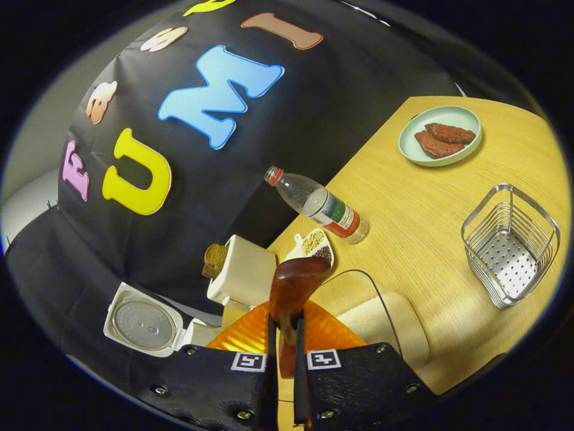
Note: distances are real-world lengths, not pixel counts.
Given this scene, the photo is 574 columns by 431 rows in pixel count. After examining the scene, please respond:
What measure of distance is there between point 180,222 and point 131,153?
1.182ft

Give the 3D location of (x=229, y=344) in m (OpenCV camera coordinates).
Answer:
(-0.029, 0.074, 0.073)

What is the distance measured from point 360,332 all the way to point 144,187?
779 millimetres

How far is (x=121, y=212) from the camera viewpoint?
585mm

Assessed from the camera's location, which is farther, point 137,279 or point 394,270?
point 137,279

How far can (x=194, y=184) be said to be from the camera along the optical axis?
577 millimetres

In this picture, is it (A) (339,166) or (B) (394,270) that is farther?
(A) (339,166)

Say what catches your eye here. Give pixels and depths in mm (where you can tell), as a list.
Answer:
- plastic bottle (318, 203): 304 mm
- dark wooden spoon (292, 287): 85 mm
- clear glass tray (363, 287)
- wooden table (438, 197): 244 mm
- wire chopstick holder (510, 245)
- white toaster (244, 272): 430 mm

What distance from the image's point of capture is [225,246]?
510mm

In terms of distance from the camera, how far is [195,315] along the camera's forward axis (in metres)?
0.890

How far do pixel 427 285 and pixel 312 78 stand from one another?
2.061 ft

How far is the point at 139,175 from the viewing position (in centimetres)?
52.8

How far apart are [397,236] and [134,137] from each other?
2.691ft

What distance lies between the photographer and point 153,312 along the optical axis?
384mm

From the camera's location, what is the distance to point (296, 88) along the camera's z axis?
449 mm

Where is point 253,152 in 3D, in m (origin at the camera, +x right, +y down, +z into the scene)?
(-0.101, -0.214, 0.547)

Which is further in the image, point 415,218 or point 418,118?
point 418,118

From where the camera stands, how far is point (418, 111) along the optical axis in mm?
376
